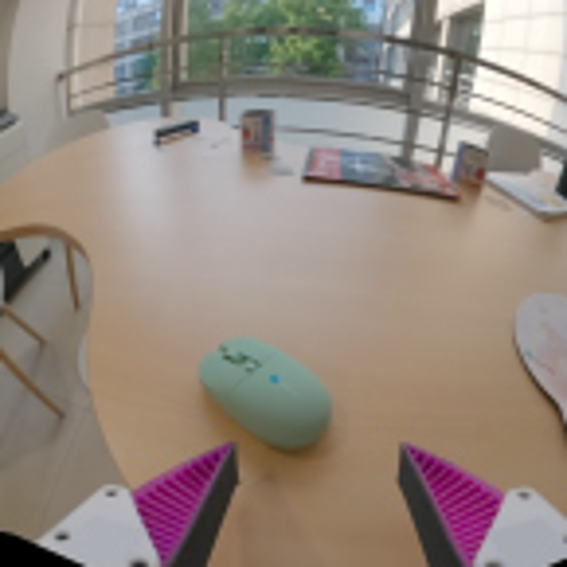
- depth from camera for point (x=314, y=342)
[centimeters] No need to be exact. Leave out the unit.
= 28
- depth from camera for point (x=84, y=142)
[centimeters] No need to be exact. Leave out the unit.
= 99
- depth from camera for point (x=463, y=150)
[centimeters] No need to be exact. Leave out the unit.
= 57
- depth from camera for point (x=84, y=111)
[centimeters] No need to be exact. Leave out the unit.
= 213
